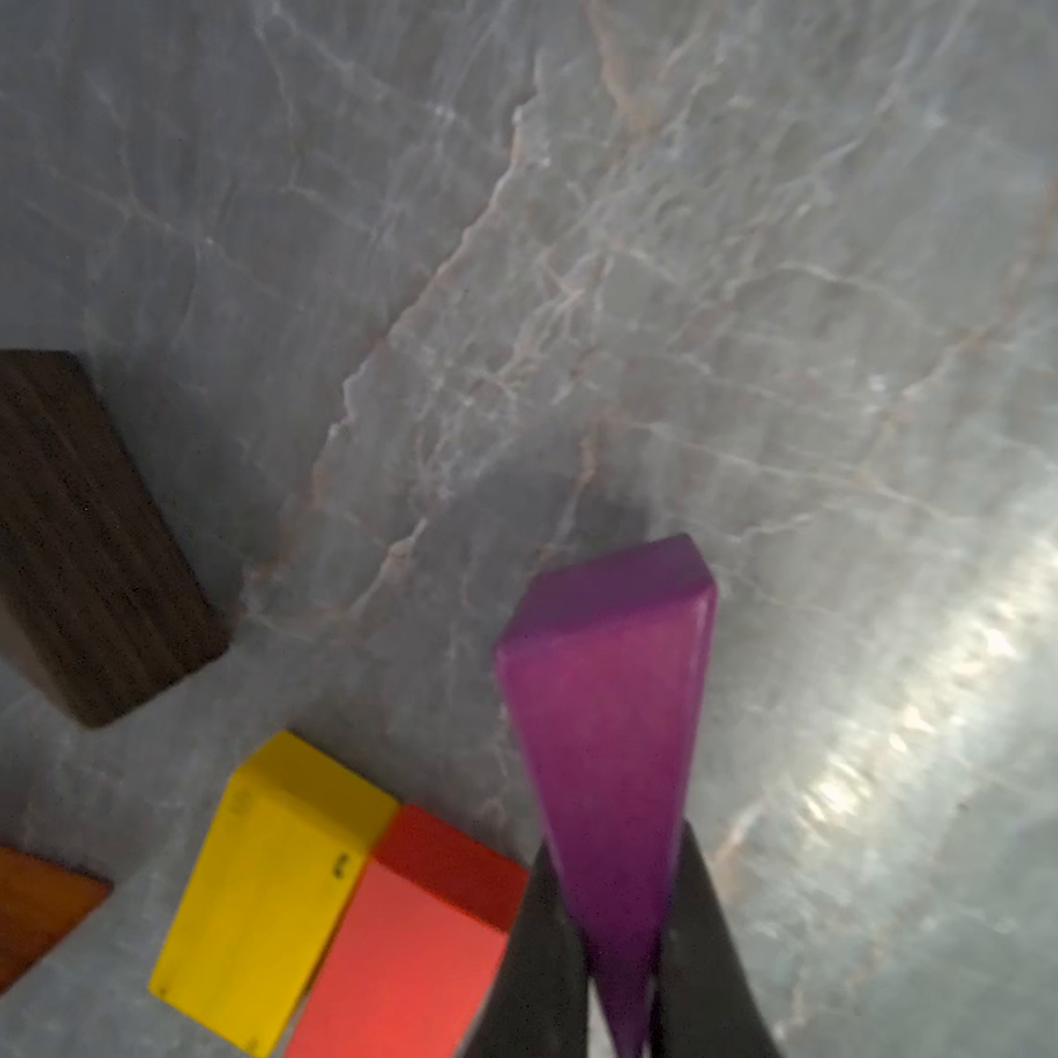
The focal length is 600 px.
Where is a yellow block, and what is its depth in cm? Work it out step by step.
Pixel: (301, 817)
Opposite edges: (199, 858), (335, 927)
Size in pixels = sqrt((335 - 199)^2 + (927 - 858)^2) = 153 px
True size: about 2.9 cm
Distance = focal length * true size / size in pixels = 600 * 2.9 / 153 = 11.4 cm
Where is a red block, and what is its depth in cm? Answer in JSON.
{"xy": [401, 986], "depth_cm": 11.3}
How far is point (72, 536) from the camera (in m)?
0.10
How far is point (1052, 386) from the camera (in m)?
0.09
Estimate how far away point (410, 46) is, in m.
0.09
